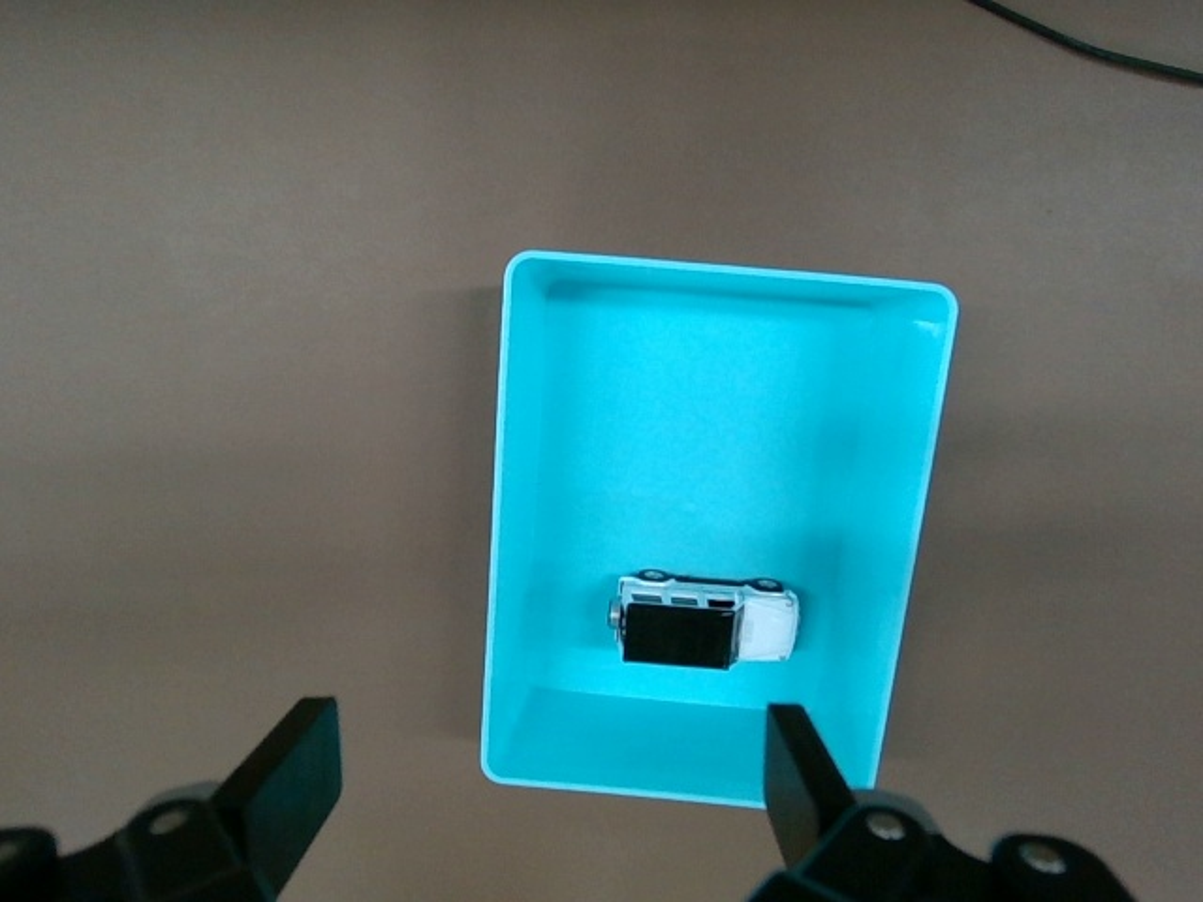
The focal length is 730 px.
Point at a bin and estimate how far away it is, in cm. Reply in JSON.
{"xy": [531, 528], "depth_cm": 44.5}
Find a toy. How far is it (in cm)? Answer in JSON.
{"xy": [705, 622], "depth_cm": 44.0}
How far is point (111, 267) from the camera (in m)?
0.43
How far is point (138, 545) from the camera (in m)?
0.47
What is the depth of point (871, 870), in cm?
9.4
